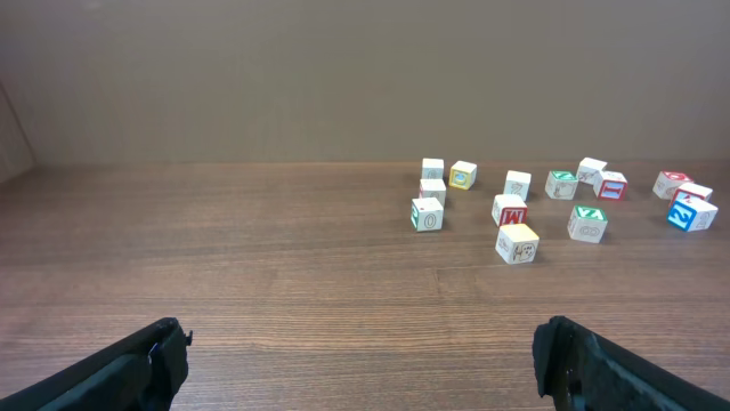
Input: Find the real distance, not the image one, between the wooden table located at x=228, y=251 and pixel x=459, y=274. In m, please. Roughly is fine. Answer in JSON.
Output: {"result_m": 0.25}
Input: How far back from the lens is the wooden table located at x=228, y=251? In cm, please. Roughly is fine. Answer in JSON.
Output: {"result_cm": 41}
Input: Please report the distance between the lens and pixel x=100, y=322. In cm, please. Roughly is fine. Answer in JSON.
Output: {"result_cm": 32}
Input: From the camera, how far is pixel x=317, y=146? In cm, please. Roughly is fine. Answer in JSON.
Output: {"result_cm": 61}
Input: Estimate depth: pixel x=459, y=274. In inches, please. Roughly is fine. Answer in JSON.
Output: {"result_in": 15}
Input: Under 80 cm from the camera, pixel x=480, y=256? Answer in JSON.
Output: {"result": true}
